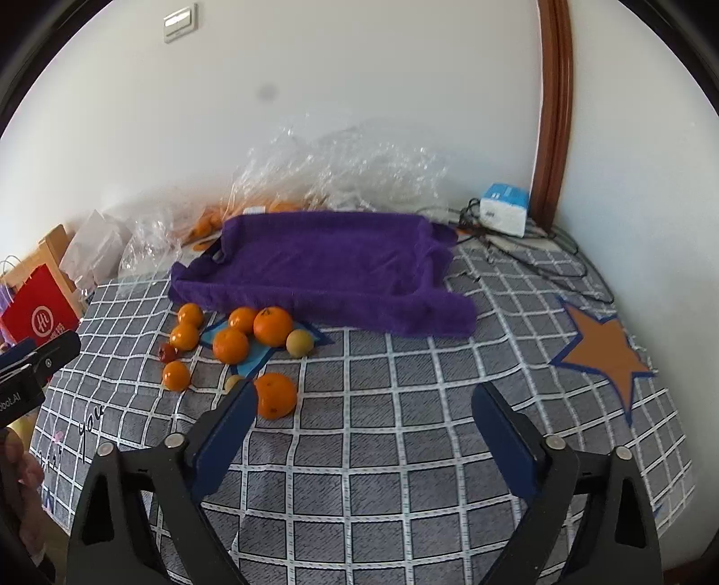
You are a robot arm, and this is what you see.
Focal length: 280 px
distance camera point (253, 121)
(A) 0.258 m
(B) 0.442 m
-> B
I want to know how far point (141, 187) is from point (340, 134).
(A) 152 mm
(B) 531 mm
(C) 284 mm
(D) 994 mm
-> B
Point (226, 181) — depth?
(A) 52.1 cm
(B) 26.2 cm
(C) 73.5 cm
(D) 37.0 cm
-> A
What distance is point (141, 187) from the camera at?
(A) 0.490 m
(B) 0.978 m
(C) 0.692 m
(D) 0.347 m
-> A
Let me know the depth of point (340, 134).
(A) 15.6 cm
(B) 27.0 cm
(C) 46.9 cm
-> C
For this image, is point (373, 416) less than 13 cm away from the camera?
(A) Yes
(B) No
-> B
